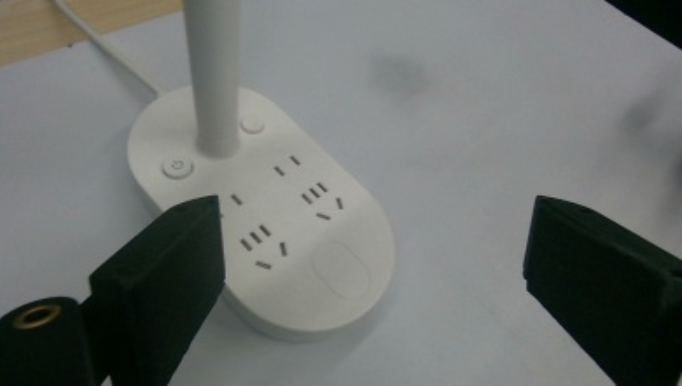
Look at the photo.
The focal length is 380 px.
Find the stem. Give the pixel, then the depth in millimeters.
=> (214,70), 167 mm
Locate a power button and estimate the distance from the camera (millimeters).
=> (177,166), 209 mm
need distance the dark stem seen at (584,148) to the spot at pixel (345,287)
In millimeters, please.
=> I can't spot any dark stem.
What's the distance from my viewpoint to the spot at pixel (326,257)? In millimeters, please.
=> 206 mm
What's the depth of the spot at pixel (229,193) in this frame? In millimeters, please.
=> 210 mm
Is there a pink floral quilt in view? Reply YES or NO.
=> NO
